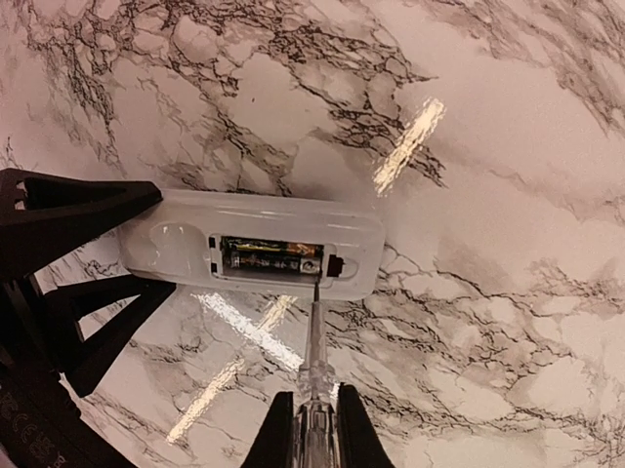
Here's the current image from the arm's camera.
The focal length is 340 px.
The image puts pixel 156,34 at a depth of 176 millimetres.
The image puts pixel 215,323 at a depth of 197 millimetres.
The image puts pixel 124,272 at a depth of 203 millimetres.
